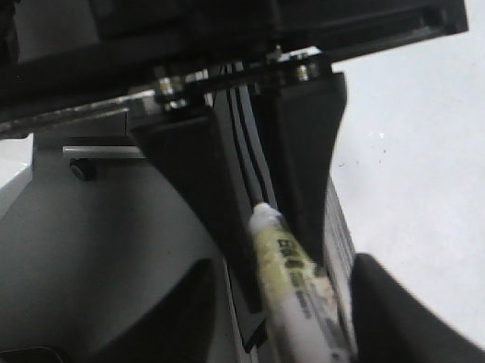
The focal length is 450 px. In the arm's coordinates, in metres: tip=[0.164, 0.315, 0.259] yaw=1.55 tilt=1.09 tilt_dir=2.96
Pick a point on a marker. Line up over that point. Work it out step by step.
Marker: at (304, 329)
Going straight down, the gripper lands at: (285, 295)
Gap right in the picture ≈ 0.002 m
Gap up in the picture ≈ -0.011 m
Picture right, in the arm's axes = (cos(yaw), sin(yaw)) = (cos(1.55), sin(1.55)) = (0.021, 1.000)
Picture up, in the arm's axes = (-sin(yaw), cos(yaw)) = (-1.000, 0.021)
Move = gap right · picture right + gap up · picture up = 0.002 · (0.021, 1.000) + (-0.011) · (-1.000, 0.021) = (0.011, 0.002) m
Goal = tip + move = (0.164, 0.315) + (0.011, 0.002) = (0.175, 0.317) m
Distance to move = √(0.011² + 0.002²) = 0.011 m
Already lined up (within 0.02 m)? 0.011 < 0.02, so yes
